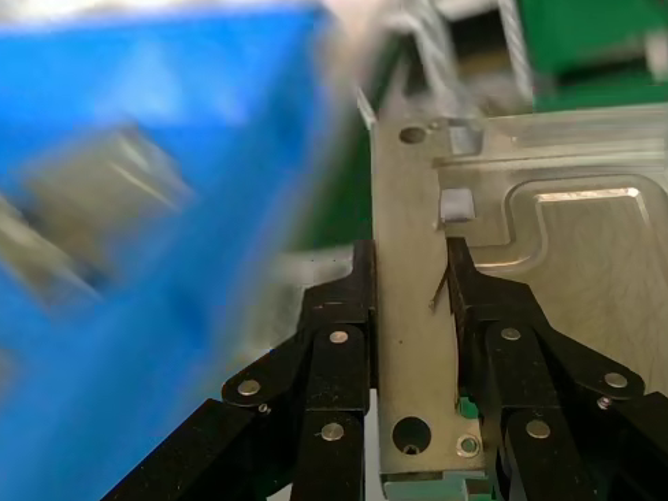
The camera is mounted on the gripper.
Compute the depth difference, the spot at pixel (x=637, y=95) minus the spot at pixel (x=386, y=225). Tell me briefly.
Looks like 21.0 in.

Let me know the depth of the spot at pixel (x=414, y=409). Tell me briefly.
5.3 in, roughly.

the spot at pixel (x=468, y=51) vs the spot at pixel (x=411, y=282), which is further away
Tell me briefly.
The spot at pixel (x=468, y=51) is more distant.

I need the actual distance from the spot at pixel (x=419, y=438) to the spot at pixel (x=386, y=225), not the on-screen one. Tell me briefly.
My estimate is 2.4 in.

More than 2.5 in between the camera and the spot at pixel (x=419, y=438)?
yes

